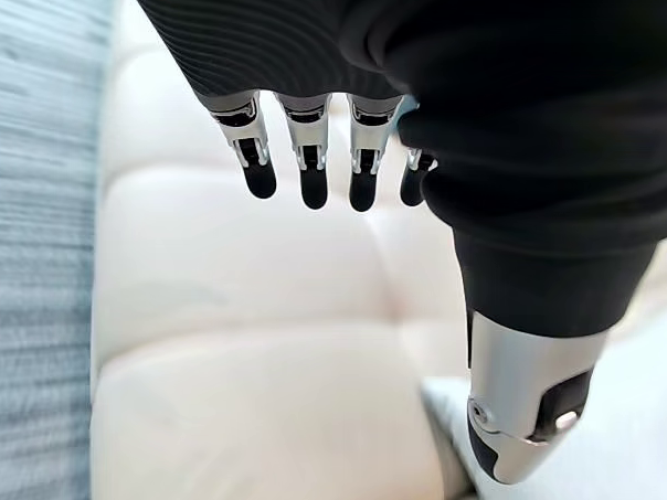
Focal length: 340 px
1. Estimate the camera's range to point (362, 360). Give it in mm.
348 millimeters.
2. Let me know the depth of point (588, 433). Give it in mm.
309 millimeters.
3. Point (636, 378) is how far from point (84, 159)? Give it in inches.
37.5 inches.
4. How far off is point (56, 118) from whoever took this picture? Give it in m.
0.730 meters.
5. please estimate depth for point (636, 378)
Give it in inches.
14.3 inches.
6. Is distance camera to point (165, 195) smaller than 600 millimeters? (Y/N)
Y.
